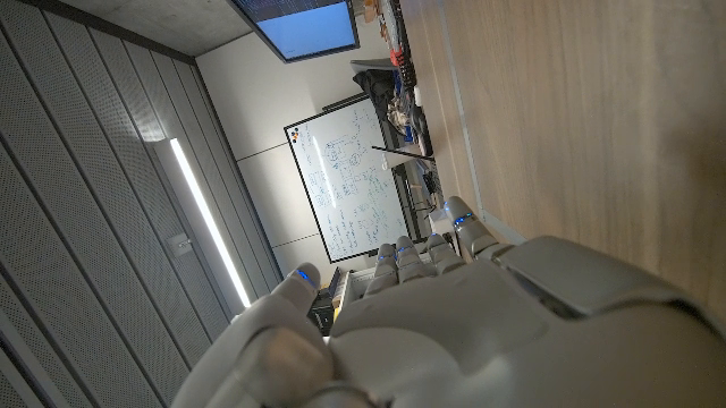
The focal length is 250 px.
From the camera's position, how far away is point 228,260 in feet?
6.044

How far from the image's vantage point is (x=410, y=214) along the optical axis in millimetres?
2202

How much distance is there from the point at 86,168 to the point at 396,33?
157.8cm

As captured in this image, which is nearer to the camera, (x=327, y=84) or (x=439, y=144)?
(x=439, y=144)

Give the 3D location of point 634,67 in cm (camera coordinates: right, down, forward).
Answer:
(11.5, -5.9, 10.7)

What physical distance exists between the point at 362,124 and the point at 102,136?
1580 millimetres

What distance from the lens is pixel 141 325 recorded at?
130.1 centimetres

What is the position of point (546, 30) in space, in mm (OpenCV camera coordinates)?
(109, -103, 151)

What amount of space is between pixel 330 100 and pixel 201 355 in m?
2.024

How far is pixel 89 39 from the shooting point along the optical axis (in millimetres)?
1419

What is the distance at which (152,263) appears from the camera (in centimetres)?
144.3

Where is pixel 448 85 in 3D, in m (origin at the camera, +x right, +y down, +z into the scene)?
(0.122, -0.174, 0.363)

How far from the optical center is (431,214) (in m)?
0.632

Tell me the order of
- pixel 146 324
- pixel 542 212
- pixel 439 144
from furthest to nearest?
1. pixel 146 324
2. pixel 439 144
3. pixel 542 212

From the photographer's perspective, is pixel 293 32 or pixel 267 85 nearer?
pixel 293 32

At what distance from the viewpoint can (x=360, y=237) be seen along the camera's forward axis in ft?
7.457

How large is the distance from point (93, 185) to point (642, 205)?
188.0 cm

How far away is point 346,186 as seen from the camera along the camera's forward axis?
2.175 meters

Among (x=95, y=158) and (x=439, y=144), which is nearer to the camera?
(x=439, y=144)

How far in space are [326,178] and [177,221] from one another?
109.4 centimetres

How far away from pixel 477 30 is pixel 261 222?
263.7 centimetres

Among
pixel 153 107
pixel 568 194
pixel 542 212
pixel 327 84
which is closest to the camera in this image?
pixel 568 194

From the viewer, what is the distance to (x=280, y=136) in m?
2.368
